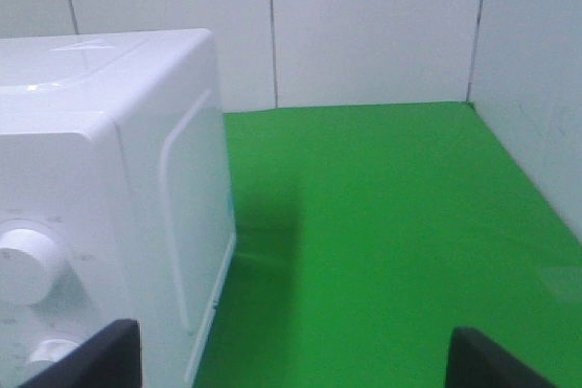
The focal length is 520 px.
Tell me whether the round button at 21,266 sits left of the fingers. yes
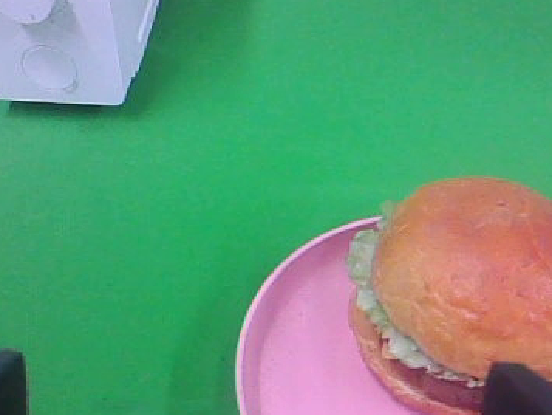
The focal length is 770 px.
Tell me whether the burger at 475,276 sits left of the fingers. no
